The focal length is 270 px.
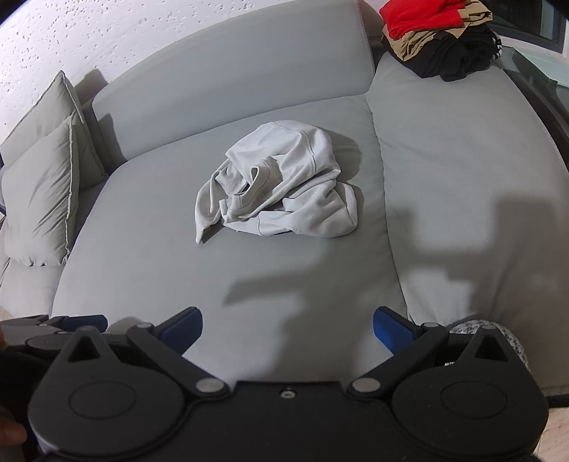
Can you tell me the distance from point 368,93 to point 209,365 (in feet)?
1.979

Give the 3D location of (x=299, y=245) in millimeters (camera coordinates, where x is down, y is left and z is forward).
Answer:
(19, -20, 365)

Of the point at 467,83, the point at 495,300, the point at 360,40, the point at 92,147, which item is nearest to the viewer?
the point at 495,300

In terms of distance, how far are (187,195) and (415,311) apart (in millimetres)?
457

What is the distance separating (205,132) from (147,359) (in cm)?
66.6

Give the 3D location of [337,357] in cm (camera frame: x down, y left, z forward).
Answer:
(13.3, -5.6, 26.0)

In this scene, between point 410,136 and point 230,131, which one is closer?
point 410,136

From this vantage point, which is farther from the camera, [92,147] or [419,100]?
[92,147]

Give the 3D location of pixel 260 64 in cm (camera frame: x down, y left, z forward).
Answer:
(-39.8, 5.9, 55.3)

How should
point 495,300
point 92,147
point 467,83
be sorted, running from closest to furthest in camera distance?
point 495,300, point 467,83, point 92,147

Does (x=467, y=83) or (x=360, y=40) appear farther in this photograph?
(x=360, y=40)

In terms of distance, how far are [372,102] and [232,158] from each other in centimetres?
31.5

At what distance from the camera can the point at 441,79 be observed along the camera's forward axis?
0.386 meters

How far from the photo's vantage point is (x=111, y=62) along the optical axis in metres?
0.648

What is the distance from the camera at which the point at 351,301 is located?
295 mm

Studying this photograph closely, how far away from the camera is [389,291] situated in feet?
0.945

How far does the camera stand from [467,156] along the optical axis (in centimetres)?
30.4

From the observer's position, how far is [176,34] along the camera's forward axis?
23.54 inches

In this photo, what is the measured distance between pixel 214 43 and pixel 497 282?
72.1 centimetres

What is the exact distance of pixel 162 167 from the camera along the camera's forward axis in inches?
24.64

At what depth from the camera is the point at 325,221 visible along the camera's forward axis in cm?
35.4

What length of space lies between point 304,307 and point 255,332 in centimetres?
6.6

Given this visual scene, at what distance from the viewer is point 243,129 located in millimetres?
589
